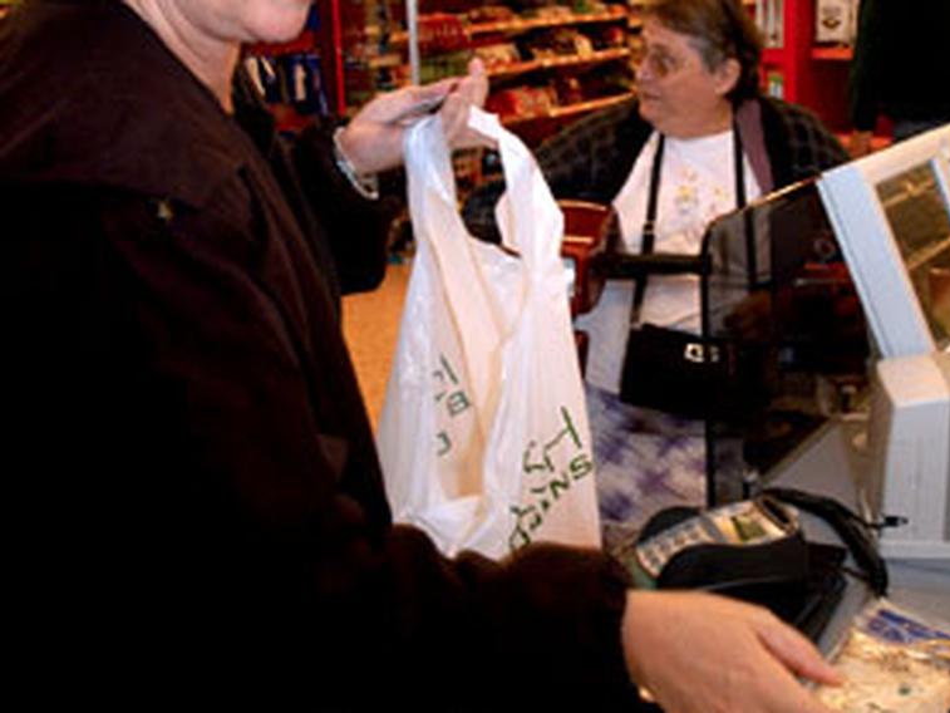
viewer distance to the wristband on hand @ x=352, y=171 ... 2.06 meters
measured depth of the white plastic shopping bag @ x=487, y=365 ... 2.11 meters
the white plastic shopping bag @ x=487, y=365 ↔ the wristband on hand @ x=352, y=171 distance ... 0.24 meters
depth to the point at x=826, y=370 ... 2.46 meters
